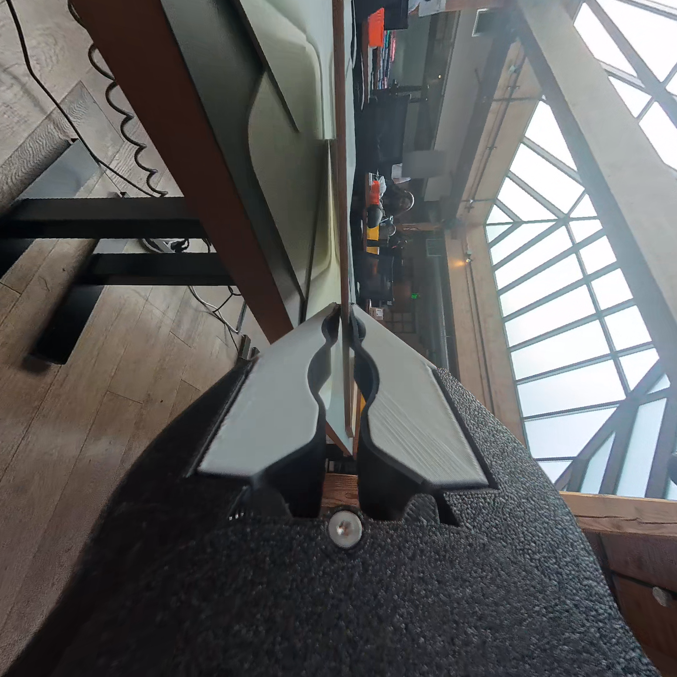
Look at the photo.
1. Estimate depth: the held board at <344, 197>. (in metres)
0.137 metres.
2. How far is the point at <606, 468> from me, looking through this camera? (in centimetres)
462.3 centimetres.
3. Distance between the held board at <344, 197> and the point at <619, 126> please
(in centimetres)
454.4 centimetres.
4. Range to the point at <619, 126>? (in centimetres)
300.5 centimetres.
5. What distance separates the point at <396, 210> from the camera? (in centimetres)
340.7 centimetres.
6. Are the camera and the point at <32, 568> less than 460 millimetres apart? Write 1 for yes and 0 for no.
0
